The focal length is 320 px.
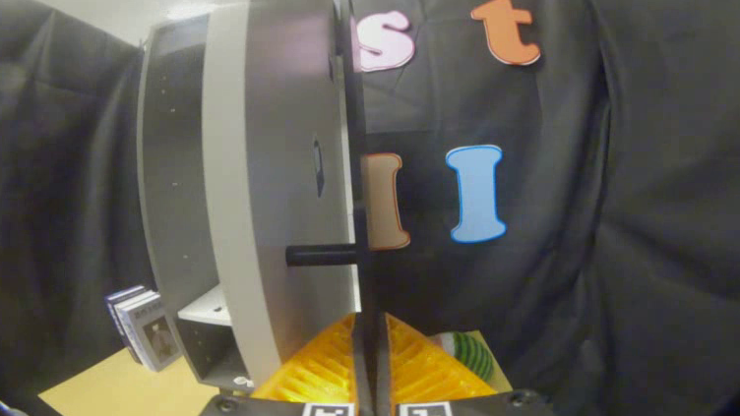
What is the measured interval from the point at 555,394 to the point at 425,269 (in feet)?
2.88

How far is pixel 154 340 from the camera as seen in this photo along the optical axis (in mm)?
686

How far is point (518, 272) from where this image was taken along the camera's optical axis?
2.901ft

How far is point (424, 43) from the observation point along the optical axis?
0.82 m

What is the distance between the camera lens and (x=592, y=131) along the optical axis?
0.75 metres

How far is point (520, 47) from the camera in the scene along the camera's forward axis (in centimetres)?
75.9

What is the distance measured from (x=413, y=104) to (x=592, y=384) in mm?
1252

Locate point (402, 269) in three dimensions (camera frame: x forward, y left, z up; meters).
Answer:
(0.945, -0.098, -0.213)

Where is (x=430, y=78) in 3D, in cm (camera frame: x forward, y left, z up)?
(83.5, -17.2, 42.1)

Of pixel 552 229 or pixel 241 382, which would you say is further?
pixel 552 229

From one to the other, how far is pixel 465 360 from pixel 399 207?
1.665ft

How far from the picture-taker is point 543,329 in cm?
93.0

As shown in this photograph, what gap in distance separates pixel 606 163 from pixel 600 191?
95 millimetres

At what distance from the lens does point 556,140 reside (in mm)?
780

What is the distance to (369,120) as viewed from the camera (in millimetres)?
883

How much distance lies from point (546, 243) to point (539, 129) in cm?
37.9

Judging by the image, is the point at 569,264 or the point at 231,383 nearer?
the point at 231,383

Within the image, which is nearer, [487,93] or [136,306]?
[136,306]

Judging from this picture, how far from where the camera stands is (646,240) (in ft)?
1.99

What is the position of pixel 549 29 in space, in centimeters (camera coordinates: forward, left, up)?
(72.0, -54.9, 61.3)

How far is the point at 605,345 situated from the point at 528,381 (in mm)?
392
